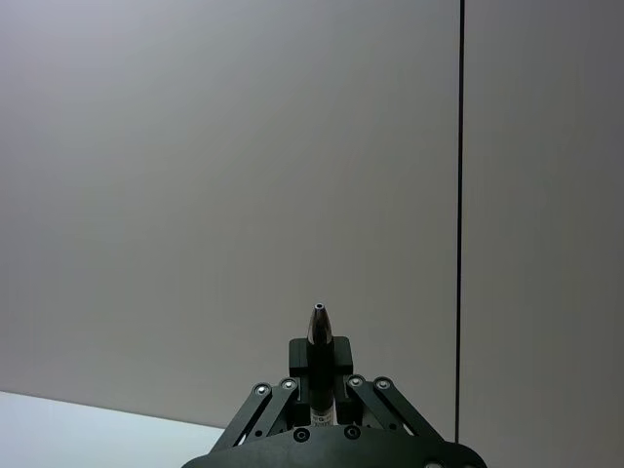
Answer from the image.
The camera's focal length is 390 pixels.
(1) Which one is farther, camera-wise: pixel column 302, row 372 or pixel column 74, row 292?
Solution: pixel column 74, row 292
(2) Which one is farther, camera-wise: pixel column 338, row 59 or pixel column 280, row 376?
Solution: pixel column 280, row 376
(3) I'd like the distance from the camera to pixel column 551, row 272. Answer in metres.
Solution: 0.409 m
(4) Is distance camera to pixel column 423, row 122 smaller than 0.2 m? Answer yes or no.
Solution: no
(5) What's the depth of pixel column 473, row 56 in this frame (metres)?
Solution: 0.390 m
